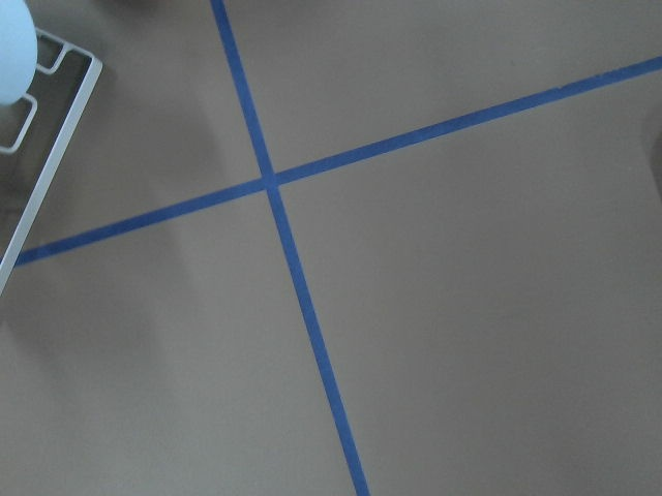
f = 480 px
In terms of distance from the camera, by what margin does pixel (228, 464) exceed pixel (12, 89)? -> 8.7 centimetres
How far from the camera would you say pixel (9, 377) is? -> 37.8 centimetres
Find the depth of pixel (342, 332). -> 37.5 centimetres
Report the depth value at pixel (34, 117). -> 37.9 centimetres
